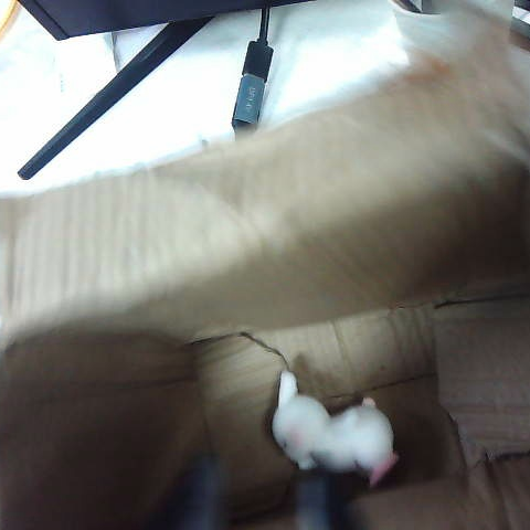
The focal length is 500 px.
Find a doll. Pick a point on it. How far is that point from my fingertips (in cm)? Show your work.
Where the fingertips would meet: at (267, 458), depth: about 9.6 cm
Doll: at (331, 434), depth: about 24.5 cm
Ahead = object depth - fingertip depth = 24.5 - 9.6 = 14.9 cm
Right of the fingertips: about 1.7 cm
Down from the fingertips: about 4.6 cm
Straight-line distance = sqrt(ahead^2 + right^2 + down^2) = sqrt(14.9^2 + 1.7^2 + 4.6^2) = 15.7 cm
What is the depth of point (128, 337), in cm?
23.2
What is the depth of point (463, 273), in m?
0.23
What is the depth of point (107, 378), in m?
0.23
